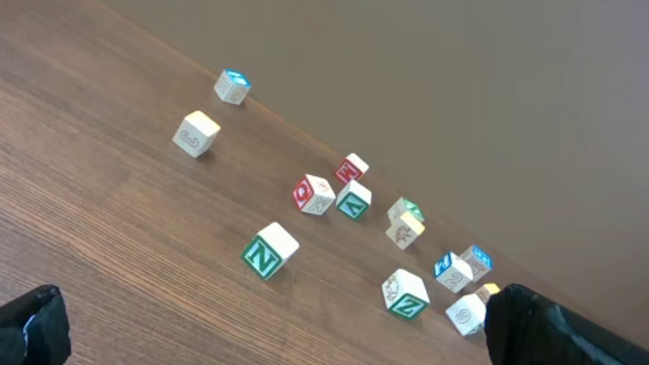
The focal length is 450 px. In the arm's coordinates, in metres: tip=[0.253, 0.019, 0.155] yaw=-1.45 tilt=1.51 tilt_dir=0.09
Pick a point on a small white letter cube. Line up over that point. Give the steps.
Small white letter cube: at (197, 130)
Where the gripper would land: below the image
Offset right in the image ≈ -0.009 m
Offset up in the image ≈ 0.307 m
Image right, in the arm's axes = (cos(yaw), sin(yaw)) = (cos(-1.45), sin(-1.45)) = (0.121, -0.993)
Image up, in the arm's axes = (-sin(yaw), cos(yaw)) = (0.993, 0.121)
Move = offset right * image right + offset up * image up = -0.009 * (0.121, -0.993) + 0.307 * (0.993, 0.121) = (0.304, 0.046) m
Target = tip + move = (0.253, 0.019) + (0.304, 0.046) = (0.557, 0.065) m
Length of the move = sqrt(0.304^2 + 0.046^2) = 0.307 m
Lined up to begin with (within 0.02 m)? 0.307 >= 0.02, so no
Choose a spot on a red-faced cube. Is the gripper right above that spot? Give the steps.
Red-faced cube: at (313, 192)
Where the gripper would land: below the image
Offset right in the image ≈ 0.124 m
Offset up in the image ≈ 0.308 m
Image right, in the arm's axes = (cos(yaw), sin(yaw)) = (cos(-1.45), sin(-1.45)) = (0.121, -0.993)
Image up, in the arm's axes = (-sin(yaw), cos(yaw)) = (0.993, 0.121)
Move = offset right * image right + offset up * image up = 0.124 * (0.121, -0.993) + 0.308 * (0.993, 0.121) = (0.321, -0.086) m
Target = tip + move = (0.253, 0.019) + (0.321, -0.086) = (0.574, -0.067) m
Length of the move = sqrt(0.321^2 + (-0.086)^2) = 0.332 m
Lined up (within 0.02 m)? 0.332 >= 0.02, so no
